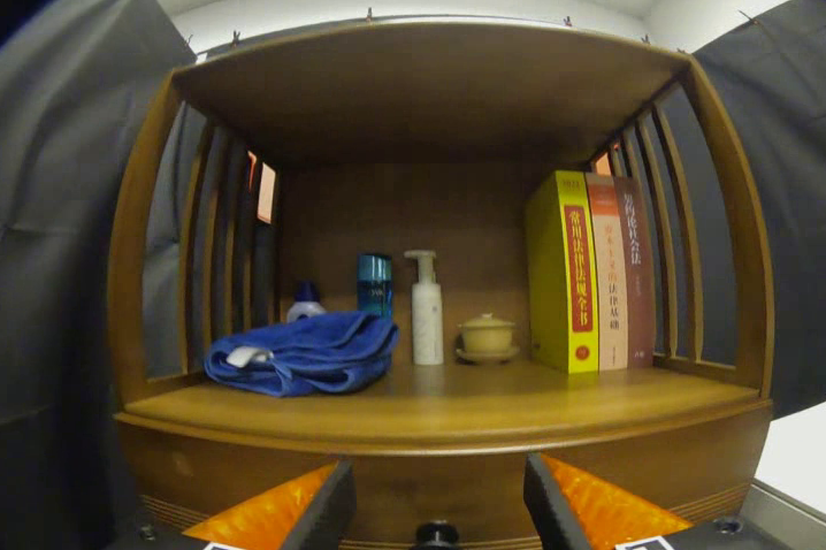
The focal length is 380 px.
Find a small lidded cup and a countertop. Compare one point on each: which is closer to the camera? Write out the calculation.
Small lidded cup: pixel (488, 336), depth ≈ 50.6 cm
Countertop: pixel (453, 404), depth ≈ 30.9 cm
Comparison: 30.9 < 50.6
Closer to the camera: countertop
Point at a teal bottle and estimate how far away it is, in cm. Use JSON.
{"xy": [373, 284], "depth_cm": 52.8}
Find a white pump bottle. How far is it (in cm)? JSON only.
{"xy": [426, 311], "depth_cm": 55.4}
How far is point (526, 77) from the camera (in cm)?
34.4
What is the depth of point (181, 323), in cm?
33.9
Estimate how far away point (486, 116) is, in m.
0.446
